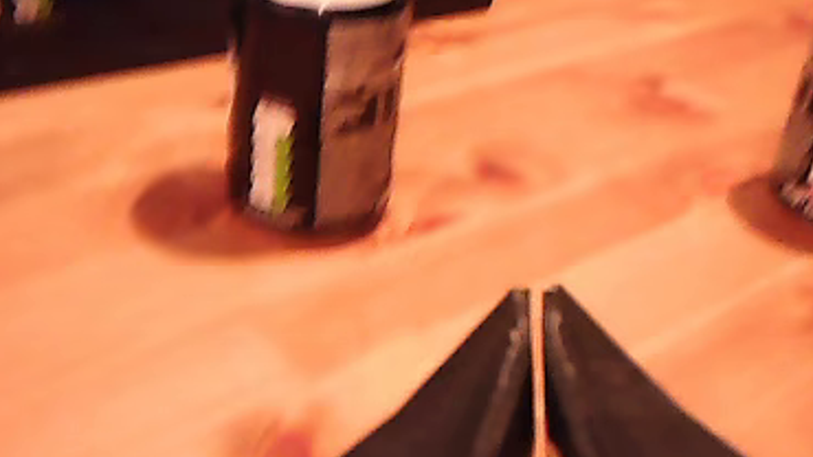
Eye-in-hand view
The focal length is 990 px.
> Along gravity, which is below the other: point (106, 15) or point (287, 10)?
point (106, 15)
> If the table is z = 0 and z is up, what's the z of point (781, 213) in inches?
0.0 inches
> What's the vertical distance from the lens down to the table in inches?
9.3 inches
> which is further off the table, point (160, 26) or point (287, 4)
point (287, 4)
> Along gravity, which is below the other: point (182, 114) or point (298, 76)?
point (182, 114)
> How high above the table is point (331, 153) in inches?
1.7 inches
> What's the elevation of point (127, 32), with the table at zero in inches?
0.9 inches
